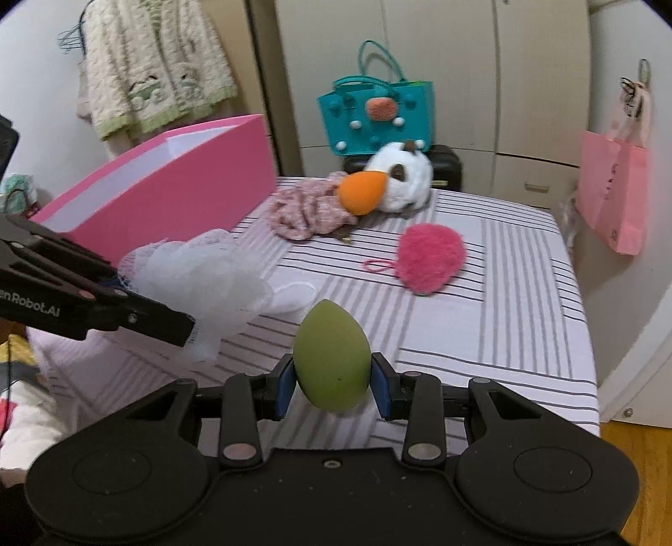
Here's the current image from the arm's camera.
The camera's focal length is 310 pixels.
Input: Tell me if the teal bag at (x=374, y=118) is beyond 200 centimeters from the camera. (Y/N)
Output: N
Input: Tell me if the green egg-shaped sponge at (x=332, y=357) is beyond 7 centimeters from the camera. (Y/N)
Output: Y
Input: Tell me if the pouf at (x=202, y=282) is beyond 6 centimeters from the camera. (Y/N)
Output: Y
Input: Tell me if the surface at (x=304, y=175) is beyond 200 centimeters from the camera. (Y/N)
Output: N
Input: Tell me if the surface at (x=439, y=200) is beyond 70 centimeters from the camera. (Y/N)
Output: N
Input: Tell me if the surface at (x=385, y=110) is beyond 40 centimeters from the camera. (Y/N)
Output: Y
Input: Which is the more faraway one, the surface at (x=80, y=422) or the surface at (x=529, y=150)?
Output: surface at (x=529, y=150)
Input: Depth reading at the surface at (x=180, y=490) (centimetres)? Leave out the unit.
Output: 4.1
